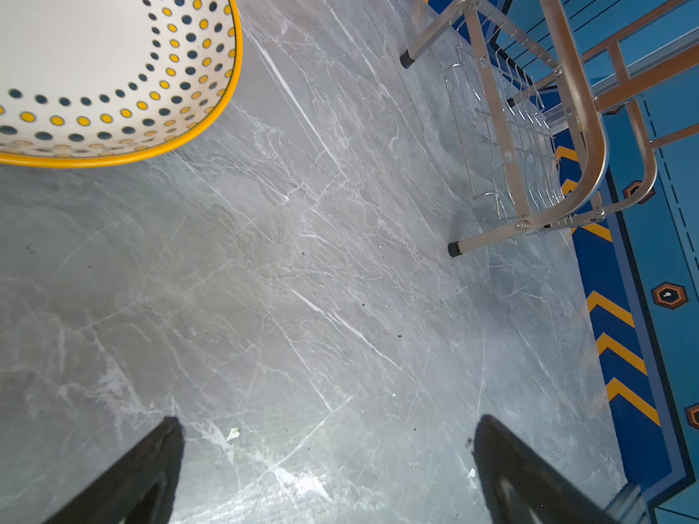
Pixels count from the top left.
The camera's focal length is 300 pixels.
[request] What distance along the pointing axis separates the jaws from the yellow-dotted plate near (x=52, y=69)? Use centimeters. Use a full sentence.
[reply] The forward distance from the fingertips along the gripper's axis to the yellow-dotted plate near (x=52, y=69) is 12.0 cm.
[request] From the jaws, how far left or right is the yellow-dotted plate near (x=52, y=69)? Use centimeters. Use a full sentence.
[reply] The side-to-side move that centers the gripper on the yellow-dotted plate near (x=52, y=69) is 14.6 cm to the left.
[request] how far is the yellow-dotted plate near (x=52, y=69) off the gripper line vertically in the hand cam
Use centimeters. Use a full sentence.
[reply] The tool-frame vertical offset from the gripper line to the yellow-dotted plate near (x=52, y=69) comes out to 10.2 cm up.
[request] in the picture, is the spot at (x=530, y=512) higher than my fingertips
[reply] No.
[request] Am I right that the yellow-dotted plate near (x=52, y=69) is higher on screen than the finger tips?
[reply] Yes.
